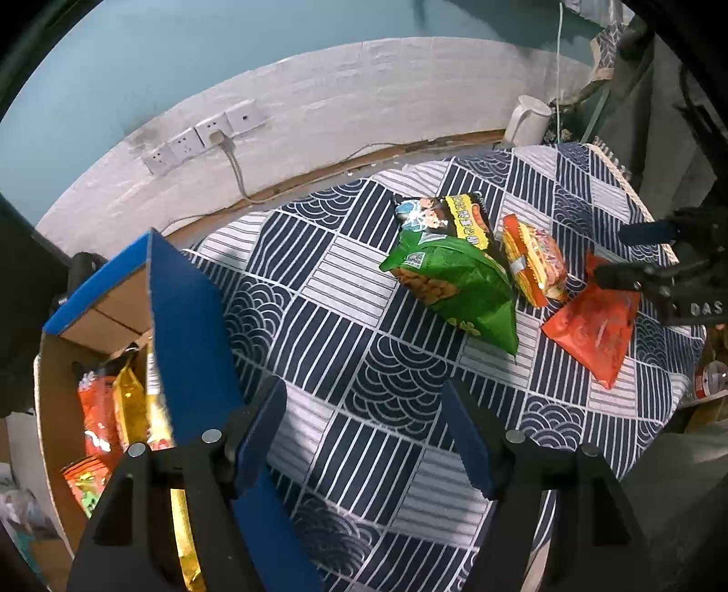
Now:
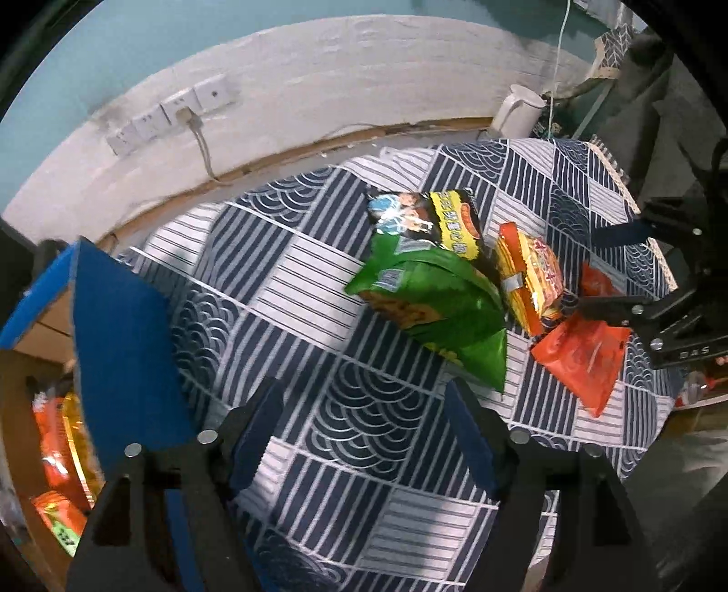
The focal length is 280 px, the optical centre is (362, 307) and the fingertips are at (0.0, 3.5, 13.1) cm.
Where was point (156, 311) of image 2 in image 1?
[212, 300]
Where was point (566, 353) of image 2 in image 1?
[574, 329]
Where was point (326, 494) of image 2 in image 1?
[363, 453]
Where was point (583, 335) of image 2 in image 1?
[589, 313]
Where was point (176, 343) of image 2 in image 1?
[230, 327]
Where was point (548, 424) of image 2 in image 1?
[563, 394]
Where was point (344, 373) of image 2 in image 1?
[379, 345]
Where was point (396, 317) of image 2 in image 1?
[421, 292]
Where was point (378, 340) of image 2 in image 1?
[408, 317]
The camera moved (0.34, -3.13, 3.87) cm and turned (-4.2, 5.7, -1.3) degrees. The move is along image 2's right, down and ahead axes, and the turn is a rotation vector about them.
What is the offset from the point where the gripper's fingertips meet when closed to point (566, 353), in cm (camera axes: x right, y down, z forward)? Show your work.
In image 1: (574, 329)
Lens distortion: too large to triangulate
Depth: about 19.6 cm
Right of the camera: about 18.0 cm
Down from the camera: about 4.1 cm
From the fingertips = (right, down, depth) - fingertips = (18.0, 4.1, 19.6) - (0.0, 3.5, 13.1) = (18.0, 0.6, 6.5) cm
Between the fingers? no
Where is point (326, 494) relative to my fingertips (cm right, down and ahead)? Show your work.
In image 1: (363, 453)
Lens distortion: too large to triangulate
Depth: about 15.6 cm
Right of the camera: about -2.4 cm
Down from the camera: about 12.6 cm
From the fingertips = (right, down, depth) - fingertips = (-2.4, 12.6, 15.6) - (0.0, 3.5, 13.1) = (-2.4, 9.1, 2.5) cm
Between the fingers? no
